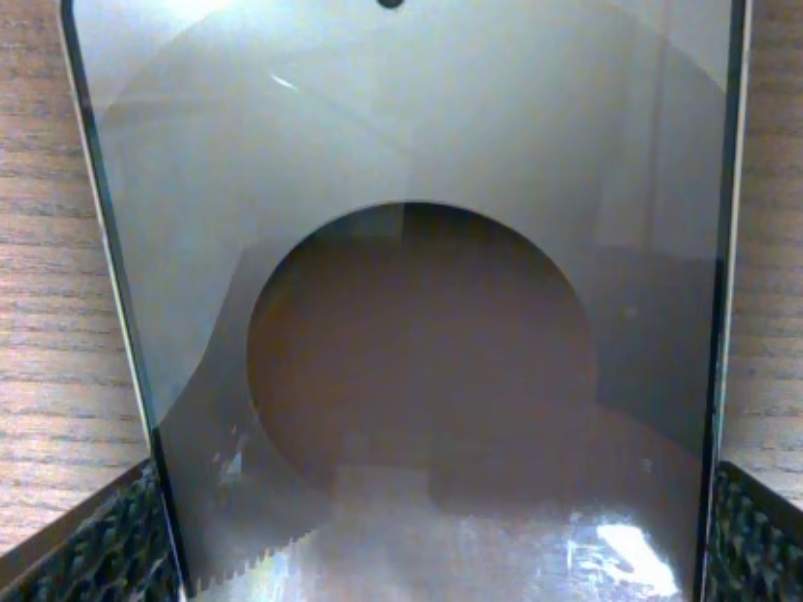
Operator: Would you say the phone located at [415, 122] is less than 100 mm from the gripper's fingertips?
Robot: Yes
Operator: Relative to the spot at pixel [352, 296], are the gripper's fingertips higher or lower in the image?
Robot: Lower
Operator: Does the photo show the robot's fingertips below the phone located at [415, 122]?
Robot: Yes
